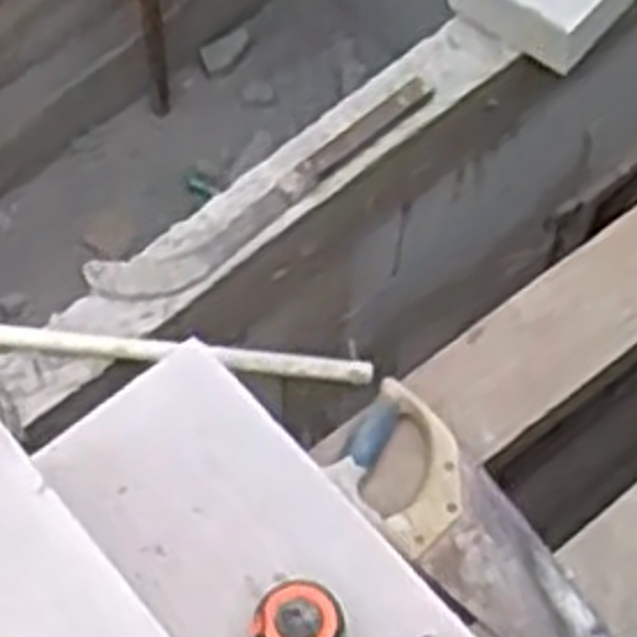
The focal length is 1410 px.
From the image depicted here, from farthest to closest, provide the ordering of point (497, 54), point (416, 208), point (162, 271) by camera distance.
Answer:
point (416, 208), point (497, 54), point (162, 271)

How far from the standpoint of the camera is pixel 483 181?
207.5 centimetres

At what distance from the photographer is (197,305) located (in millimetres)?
1618

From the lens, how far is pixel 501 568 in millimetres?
1296

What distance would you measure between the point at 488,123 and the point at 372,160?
0.25 metres

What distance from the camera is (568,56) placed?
5.778 ft

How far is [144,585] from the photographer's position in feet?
3.70

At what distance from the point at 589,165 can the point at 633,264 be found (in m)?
0.89

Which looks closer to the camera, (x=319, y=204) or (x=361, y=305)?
(x=319, y=204)

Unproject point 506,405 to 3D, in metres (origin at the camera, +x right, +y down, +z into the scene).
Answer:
(0.183, 0.085, 1.383)

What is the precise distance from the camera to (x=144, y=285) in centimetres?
159.9

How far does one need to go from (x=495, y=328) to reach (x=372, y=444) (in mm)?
190

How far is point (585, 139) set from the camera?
2.25m

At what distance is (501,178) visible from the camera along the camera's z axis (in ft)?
6.95

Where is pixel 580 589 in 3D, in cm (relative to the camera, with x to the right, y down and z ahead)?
(24.2, 25.0, 130.3)

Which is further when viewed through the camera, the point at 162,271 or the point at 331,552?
the point at 162,271

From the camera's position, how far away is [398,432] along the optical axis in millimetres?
1346

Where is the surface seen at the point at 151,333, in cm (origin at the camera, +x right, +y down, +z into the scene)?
(-18.9, 1.7, 159.1)

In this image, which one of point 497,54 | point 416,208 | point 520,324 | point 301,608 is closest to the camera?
point 301,608

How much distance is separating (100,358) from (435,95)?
52.8 cm

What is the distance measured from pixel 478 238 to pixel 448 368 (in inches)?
33.35

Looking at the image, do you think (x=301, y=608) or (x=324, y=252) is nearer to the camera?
(x=301, y=608)

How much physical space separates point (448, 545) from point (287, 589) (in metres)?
0.25
